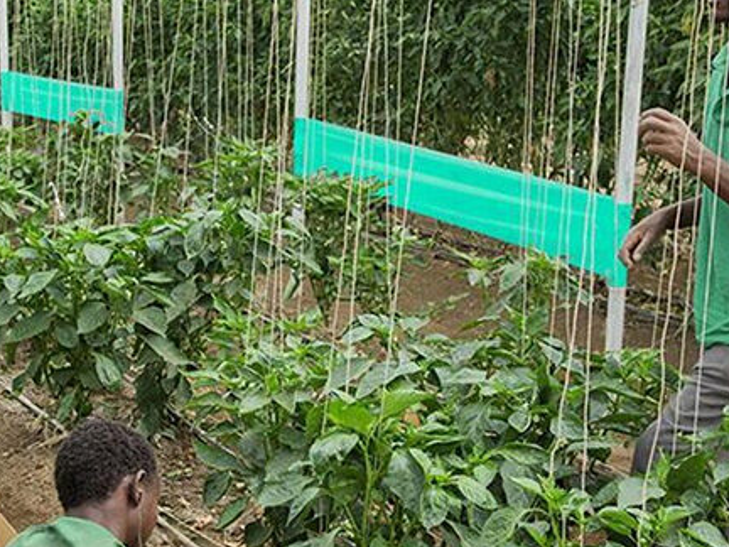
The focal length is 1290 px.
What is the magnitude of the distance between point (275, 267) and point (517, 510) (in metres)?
1.70

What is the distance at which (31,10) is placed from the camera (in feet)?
29.4

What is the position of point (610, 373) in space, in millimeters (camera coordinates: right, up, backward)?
(503, -206, -2625)

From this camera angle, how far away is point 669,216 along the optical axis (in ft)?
9.03

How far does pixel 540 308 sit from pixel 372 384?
0.58 metres

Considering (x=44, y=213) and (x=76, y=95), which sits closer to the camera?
(x=44, y=213)

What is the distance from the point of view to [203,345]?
3.70 m

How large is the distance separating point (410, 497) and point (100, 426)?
0.56 metres

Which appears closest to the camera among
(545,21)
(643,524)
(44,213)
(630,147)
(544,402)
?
(643,524)

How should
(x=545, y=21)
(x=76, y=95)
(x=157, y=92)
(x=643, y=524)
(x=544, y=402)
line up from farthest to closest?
(x=157, y=92) > (x=76, y=95) > (x=545, y=21) > (x=544, y=402) > (x=643, y=524)

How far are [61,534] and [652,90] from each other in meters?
3.84

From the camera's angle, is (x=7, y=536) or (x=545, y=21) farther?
(x=545, y=21)

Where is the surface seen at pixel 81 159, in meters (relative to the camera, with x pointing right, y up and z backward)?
(-1.17, 0.47, -5.40)

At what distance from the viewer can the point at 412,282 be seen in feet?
21.1

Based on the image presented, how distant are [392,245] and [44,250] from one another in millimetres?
1017

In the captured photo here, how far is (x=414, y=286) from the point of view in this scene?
6410mm

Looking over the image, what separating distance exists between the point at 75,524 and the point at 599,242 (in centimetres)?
198

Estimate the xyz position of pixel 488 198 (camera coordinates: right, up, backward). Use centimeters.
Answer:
(45, 27, -466)

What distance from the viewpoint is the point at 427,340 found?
2882 mm

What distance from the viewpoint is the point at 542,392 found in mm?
2552

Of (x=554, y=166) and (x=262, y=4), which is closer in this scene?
(x=554, y=166)

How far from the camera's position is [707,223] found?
2558mm

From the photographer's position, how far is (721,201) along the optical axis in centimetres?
252
